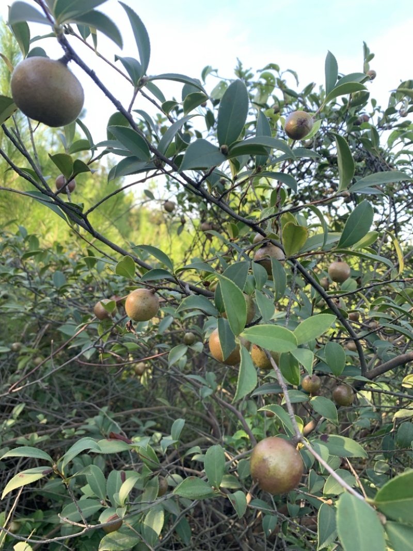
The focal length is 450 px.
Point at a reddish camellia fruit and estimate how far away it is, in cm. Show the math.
Location: (275, 466)
Edges: (264, 438), (288, 491)
Size in pixels = sqrt((288 - 264)^2 + (491 - 438)^2) = 58 px
Physical size: about 3.4 cm
Distance = focal length * physical size / size in pixels = 450 * 3.4 / 58 = 26.4 cm
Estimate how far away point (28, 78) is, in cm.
27.3
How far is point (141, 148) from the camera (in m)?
0.352
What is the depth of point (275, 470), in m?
0.259
